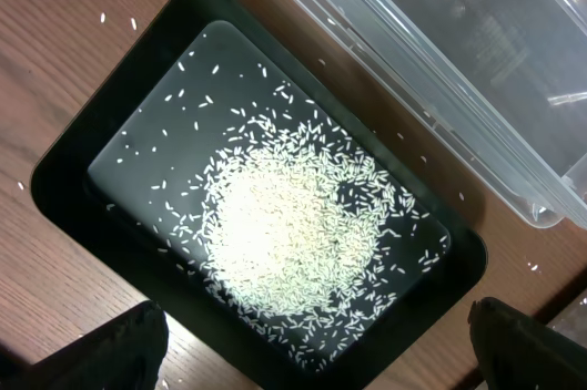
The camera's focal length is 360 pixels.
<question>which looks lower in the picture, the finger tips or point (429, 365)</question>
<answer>point (429, 365)</answer>
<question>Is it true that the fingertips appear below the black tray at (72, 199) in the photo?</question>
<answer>yes</answer>
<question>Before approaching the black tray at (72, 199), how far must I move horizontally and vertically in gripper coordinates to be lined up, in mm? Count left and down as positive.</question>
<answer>[177, 49]</answer>
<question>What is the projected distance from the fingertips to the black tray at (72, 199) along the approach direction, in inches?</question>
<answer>6.3</answer>
